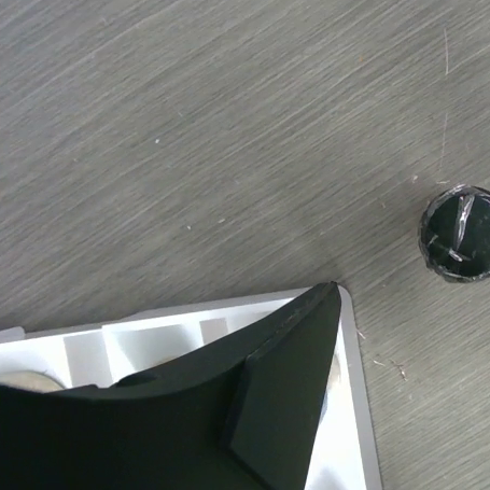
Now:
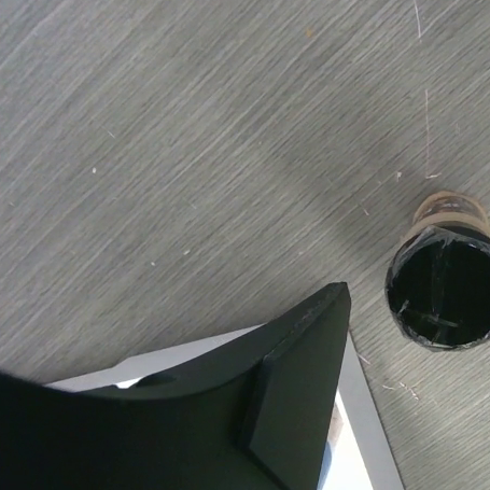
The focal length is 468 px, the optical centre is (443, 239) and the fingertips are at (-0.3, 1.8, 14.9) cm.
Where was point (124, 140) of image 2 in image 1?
[189, 120]
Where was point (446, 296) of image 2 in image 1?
[464, 236]
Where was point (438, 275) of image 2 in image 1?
[461, 218]
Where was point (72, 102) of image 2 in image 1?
[153, 84]
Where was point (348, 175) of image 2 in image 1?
[373, 172]
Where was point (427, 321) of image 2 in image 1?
[448, 254]
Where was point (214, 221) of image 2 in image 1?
[252, 196]
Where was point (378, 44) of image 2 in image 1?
[413, 75]
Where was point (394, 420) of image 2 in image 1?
[379, 395]
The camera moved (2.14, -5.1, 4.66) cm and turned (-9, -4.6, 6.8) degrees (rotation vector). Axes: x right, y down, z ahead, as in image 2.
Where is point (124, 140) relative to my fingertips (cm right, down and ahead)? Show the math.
Same point in image 1: (189, 120)
Lens distortion: small
Without the rotation = (189, 120) rotated by (9, 4.6, -6.8) degrees = (208, 75)
Shift in x = 208 − 124 = 84 px
Pixels from centre = 208 − 443 = -235 px
Depth = (focal length × move right − pixels from centre × move ahead) / shift = (468 × 2.14 − (-235) × 4.66) / 84 = (1001.52 − (-1095.1)) / 84 = 2096.62 / 84 = 25.0 cm
Right of the camera ≈ -17.3 cm
Down from the camera ≈ -5.4 cm
From the fingertips = (right, down, depth) − fingertips = (-17.3, -5.4, 25.0) − (-0.3, 1.8, 14.9) = (-17.0, -7.2, 10.1) cm
Between the fingers? no
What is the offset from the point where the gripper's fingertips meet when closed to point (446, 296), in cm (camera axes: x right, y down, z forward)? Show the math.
Same point in image 1: (464, 236)
Lens distortion: small
Without the rotation = (464, 236) rotated by (9, 4.6, -6.8) degrees = (497, 157)
Shift in y = 157 − 296 = -139 px
Pixels from centre = 157 − 239 = -82 px
Depth = (focal length × move down − pixels from centre × move ahead) / shift = (468 × (-5.1) − (-82) × 4.66) / (-139) = (-2386.8 − (-382.12)) / (-139) = -2004.68 / (-139) = 14.4 cm
Right of the camera = (x − centre x) × depth / focal length = (446 − 443) × 14.4 / 468 = 0.1 cm
Down from the camera = (y − centre y) × depth / focal length = (296 − 239) × 14.4 / 468 = 1.8 cm
From the fingertips = (right, down, depth) − fingertips = (0.1, 1.8, 14.4) − (-0.3, 1.8, 14.9) = (0.4, 0.0, -0.5) cm
Between the fingers? yes
